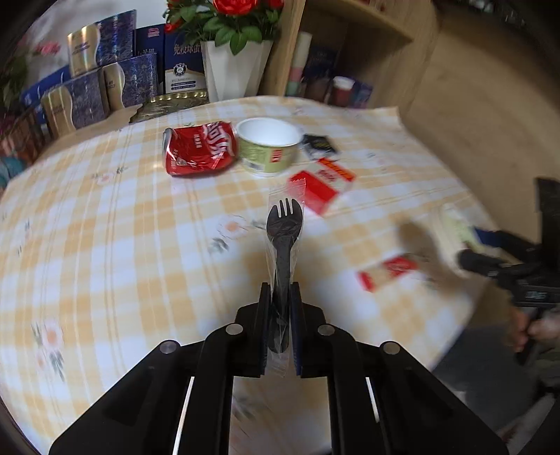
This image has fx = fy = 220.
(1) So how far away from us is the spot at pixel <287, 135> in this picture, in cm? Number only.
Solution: 27.4
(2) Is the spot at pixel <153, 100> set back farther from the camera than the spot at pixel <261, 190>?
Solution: Yes
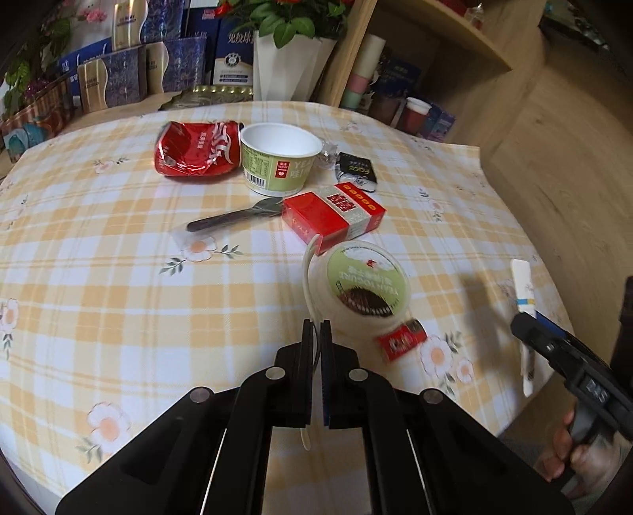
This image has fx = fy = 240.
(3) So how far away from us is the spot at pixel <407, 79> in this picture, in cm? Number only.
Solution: 59.6
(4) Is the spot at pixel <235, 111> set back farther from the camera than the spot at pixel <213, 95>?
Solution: No
